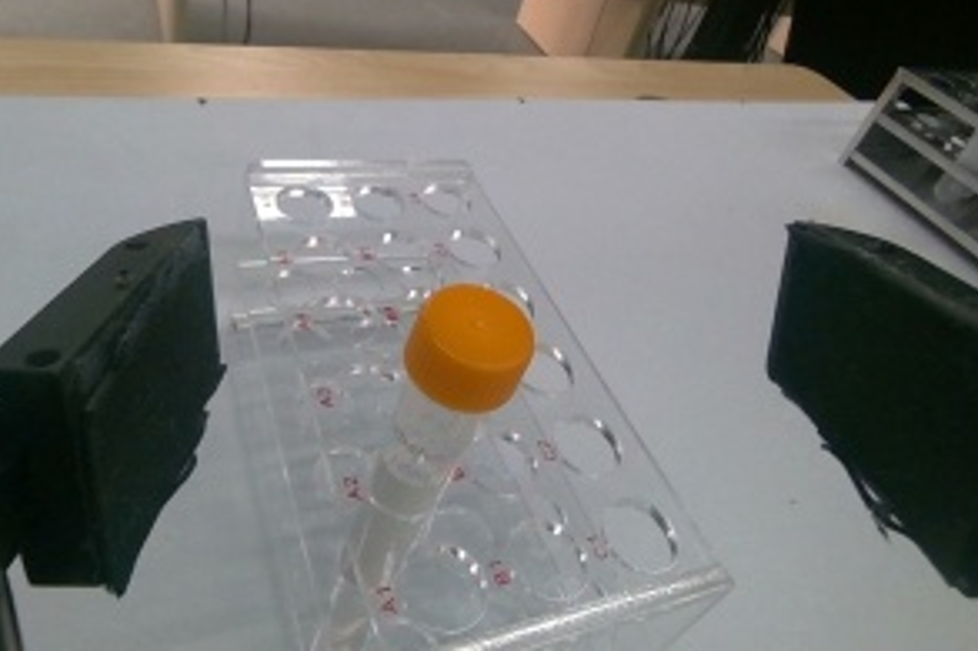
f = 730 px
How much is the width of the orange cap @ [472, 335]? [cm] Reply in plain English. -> Measured across, the orange cap @ [472, 335] comes to 2.0 cm.
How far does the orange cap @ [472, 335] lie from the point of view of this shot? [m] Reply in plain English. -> The estimated depth of the orange cap @ [472, 335] from the camera is 0.122 m.
